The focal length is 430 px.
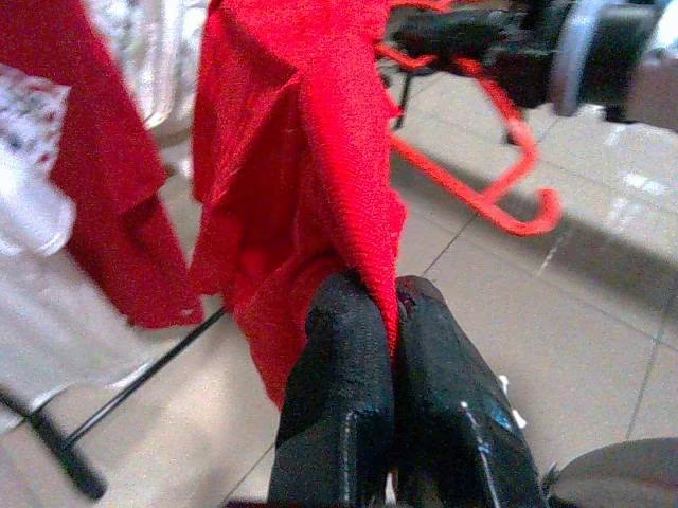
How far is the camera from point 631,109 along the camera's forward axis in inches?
8.75

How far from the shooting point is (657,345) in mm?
937

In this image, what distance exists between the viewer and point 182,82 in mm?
597

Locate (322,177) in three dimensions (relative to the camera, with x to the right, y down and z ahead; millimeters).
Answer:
(-4, -15, 85)

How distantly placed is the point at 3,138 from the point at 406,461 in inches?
25.25

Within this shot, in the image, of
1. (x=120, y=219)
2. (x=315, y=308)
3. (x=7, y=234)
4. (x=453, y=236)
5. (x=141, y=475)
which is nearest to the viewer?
(x=315, y=308)

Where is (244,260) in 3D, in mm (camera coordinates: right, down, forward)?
(-39, 4, 172)

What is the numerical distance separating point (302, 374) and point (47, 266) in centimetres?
62.0

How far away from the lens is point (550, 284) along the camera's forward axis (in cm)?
103.5

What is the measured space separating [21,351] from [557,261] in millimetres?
1123

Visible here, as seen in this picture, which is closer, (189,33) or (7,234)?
(7,234)

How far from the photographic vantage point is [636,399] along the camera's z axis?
0.863 metres

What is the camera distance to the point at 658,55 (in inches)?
7.91

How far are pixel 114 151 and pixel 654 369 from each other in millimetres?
1070

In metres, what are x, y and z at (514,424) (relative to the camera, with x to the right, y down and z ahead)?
(0.024, 0.024, 0.060)

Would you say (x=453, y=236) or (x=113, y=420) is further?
(x=453, y=236)

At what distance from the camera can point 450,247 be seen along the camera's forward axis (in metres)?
1.100

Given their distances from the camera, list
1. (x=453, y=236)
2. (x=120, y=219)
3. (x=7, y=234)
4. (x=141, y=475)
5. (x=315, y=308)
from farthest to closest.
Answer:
(x=453, y=236), (x=141, y=475), (x=120, y=219), (x=7, y=234), (x=315, y=308)

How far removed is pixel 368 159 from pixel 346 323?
0.034 meters

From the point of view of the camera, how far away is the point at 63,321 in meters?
0.629

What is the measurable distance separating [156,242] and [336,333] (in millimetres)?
600

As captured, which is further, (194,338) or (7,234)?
(194,338)

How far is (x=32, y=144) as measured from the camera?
1.683 feet
